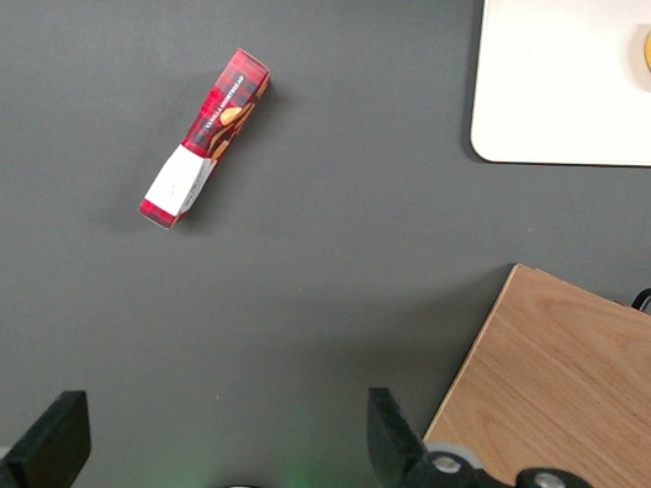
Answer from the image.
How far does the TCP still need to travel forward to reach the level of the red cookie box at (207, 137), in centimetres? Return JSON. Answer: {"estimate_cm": 36.1}
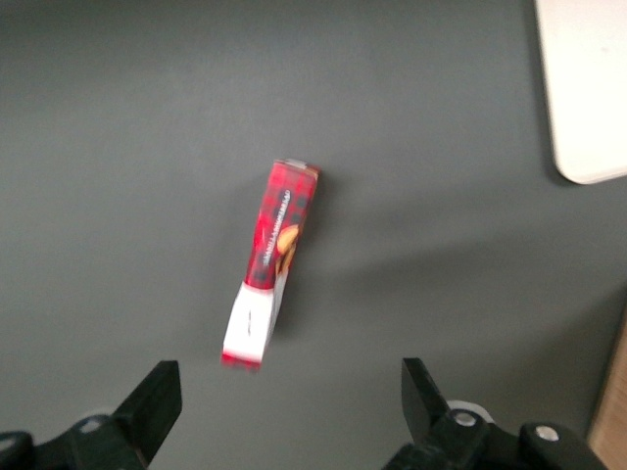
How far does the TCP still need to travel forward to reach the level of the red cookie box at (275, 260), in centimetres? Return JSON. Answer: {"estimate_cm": 18.2}
